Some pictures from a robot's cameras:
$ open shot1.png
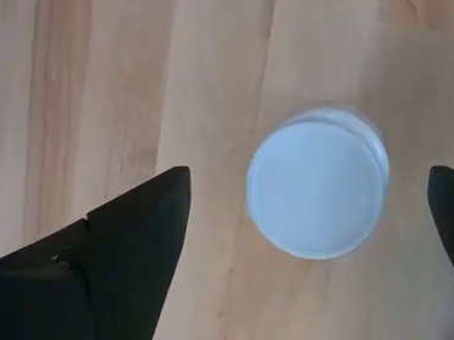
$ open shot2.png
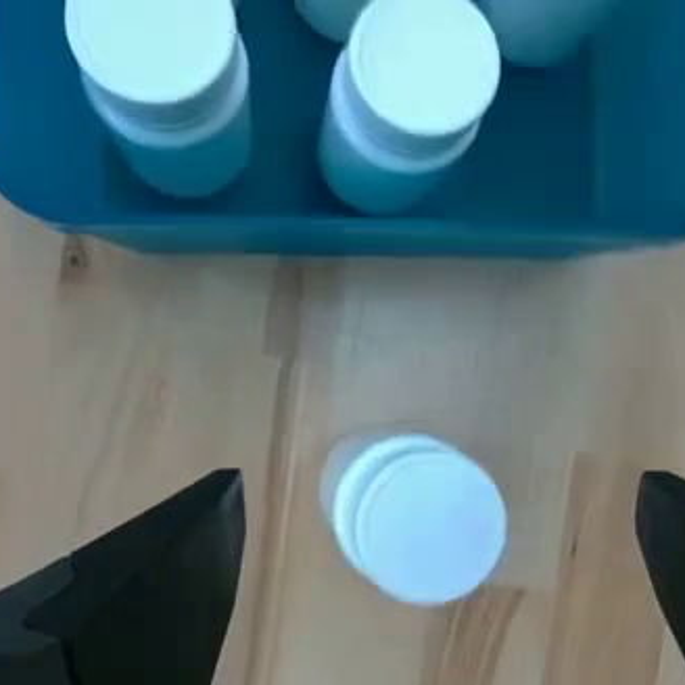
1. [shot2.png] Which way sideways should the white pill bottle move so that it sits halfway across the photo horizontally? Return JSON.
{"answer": "right"}
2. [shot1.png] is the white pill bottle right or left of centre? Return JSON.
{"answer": "right"}
